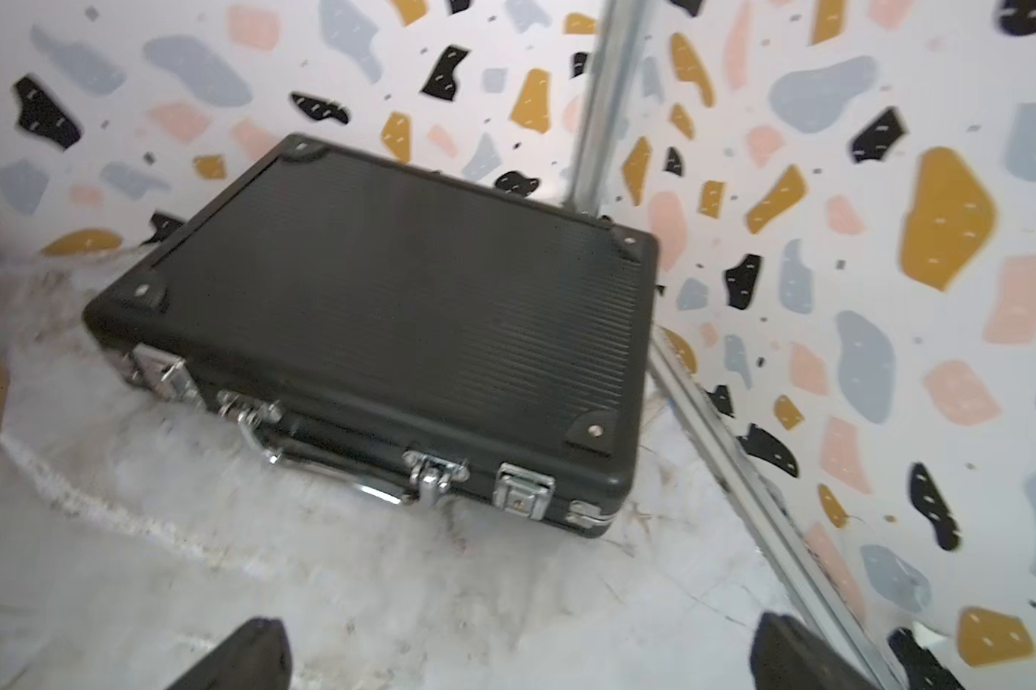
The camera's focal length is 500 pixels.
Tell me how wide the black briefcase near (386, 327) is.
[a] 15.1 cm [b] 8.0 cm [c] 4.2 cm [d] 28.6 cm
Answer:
[d]
